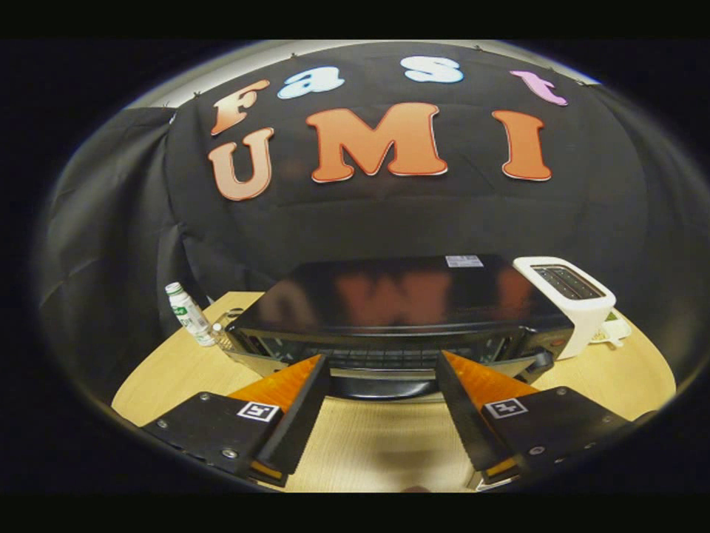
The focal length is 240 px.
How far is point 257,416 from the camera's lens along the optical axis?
0.219ft

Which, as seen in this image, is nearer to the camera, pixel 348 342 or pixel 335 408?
pixel 348 342

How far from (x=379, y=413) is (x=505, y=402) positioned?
0.969 ft

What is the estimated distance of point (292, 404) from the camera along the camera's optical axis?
0.085 metres

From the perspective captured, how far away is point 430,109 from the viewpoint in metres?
0.455

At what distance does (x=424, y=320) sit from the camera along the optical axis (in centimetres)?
22.7

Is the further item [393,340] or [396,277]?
[396,277]

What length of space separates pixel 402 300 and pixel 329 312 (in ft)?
0.278

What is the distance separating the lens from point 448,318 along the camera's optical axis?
0.224 meters

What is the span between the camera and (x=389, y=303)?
0.885 ft

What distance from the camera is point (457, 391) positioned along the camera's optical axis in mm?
97

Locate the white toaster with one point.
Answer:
[572, 295]

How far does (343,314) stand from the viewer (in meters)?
0.257

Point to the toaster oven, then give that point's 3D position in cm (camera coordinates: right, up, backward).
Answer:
(399, 311), at (4.6, -5.5, -25.1)

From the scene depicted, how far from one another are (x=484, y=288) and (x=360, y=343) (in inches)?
6.80

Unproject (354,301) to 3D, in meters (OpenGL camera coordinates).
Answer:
(-0.001, -0.047, -0.284)

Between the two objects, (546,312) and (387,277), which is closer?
(546,312)

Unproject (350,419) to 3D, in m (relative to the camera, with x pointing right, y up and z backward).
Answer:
(-0.015, -0.255, -0.289)

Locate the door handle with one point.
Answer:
[384, 387]

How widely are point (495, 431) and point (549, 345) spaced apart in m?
0.197
